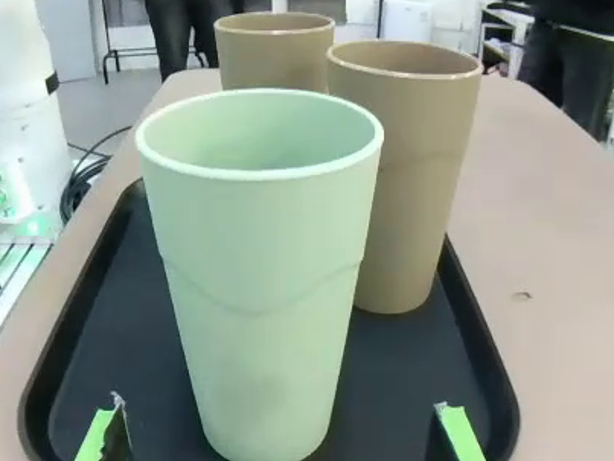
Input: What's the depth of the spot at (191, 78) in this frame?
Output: Somewhere near 82 centimeters.
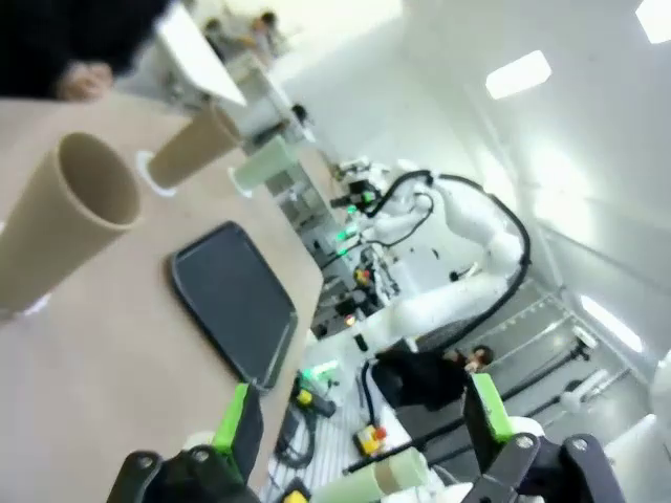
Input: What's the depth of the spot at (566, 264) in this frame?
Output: Somewhere near 404 centimeters.
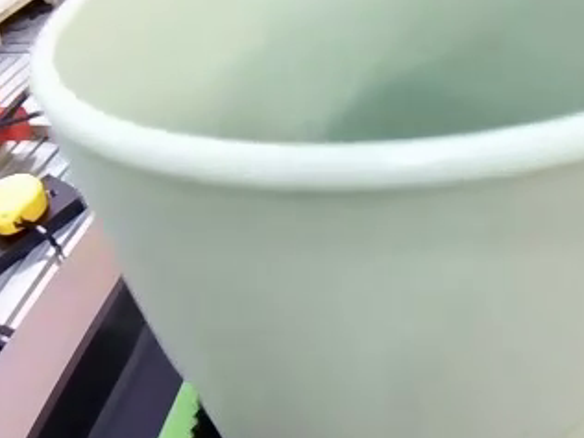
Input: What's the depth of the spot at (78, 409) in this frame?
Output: Somewhere near 22 centimeters.
